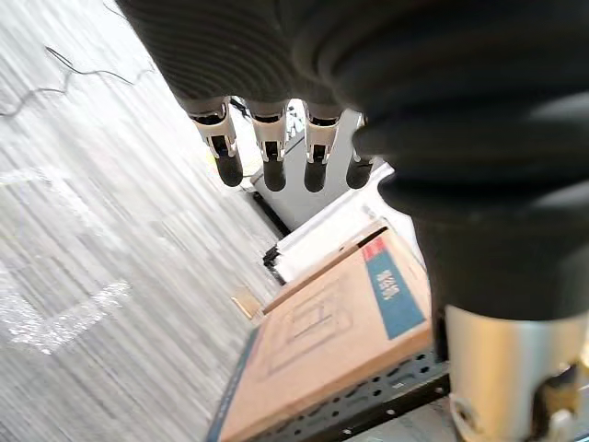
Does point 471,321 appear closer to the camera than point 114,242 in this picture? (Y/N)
Y
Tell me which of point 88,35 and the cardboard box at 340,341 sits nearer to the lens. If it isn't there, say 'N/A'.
the cardboard box at 340,341
